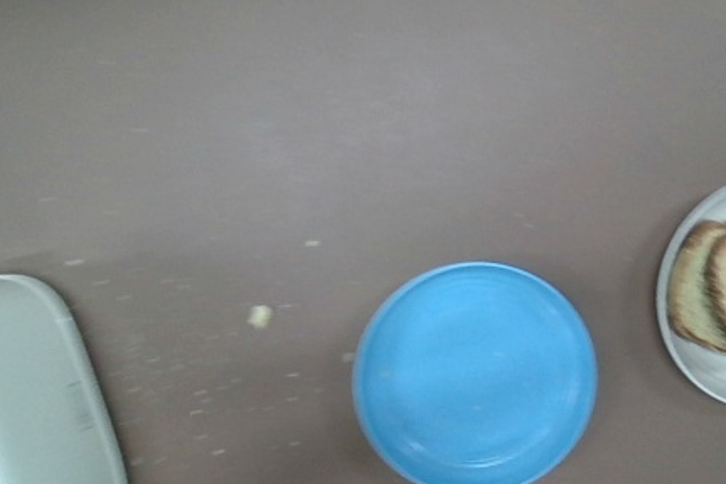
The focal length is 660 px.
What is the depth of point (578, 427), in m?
0.549
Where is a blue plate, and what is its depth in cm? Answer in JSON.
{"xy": [474, 373], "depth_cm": 55.5}
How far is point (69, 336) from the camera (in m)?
0.519
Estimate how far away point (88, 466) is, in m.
0.496
